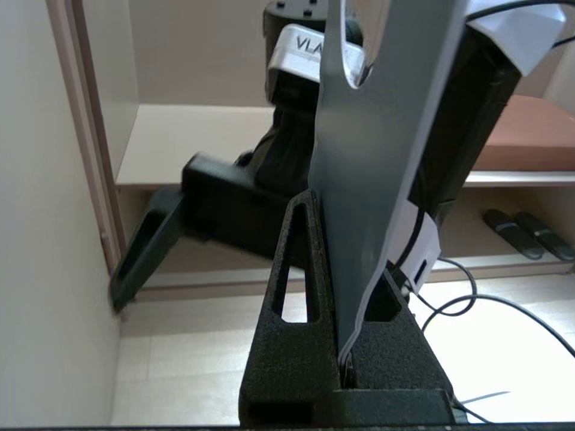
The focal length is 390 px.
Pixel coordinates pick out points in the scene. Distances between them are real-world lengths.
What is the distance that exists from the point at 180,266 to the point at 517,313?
3.537 ft

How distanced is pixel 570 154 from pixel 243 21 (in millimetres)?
1046

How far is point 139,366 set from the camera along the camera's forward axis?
991mm

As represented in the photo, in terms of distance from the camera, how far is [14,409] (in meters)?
0.431

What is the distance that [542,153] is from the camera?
1137 millimetres

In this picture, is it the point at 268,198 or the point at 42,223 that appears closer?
the point at 268,198

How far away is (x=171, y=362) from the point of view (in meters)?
1.002

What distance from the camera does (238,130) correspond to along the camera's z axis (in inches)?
47.53

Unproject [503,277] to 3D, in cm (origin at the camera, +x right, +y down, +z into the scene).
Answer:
(75.4, 21.8, 137.1)

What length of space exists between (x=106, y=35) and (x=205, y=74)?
0.393 m

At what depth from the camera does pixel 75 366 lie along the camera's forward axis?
2.133ft

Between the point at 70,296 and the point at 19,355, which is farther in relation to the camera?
the point at 70,296

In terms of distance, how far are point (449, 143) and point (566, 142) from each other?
102.0 cm

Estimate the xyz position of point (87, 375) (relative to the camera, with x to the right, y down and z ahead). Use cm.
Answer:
(-37.4, 29.8, 71.8)

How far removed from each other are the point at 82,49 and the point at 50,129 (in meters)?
0.220

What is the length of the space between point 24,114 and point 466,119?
54.8 centimetres

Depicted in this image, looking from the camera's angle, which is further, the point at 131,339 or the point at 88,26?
the point at 131,339

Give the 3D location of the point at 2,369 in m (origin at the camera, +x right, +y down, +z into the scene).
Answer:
(-0.308, 0.167, 0.413)

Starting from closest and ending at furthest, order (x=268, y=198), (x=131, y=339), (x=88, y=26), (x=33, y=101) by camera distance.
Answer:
(x=268, y=198), (x=33, y=101), (x=88, y=26), (x=131, y=339)

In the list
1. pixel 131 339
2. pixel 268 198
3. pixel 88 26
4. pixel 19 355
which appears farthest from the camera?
pixel 131 339

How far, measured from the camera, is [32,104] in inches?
21.63

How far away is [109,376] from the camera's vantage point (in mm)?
905

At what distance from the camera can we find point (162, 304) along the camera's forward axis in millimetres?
1143
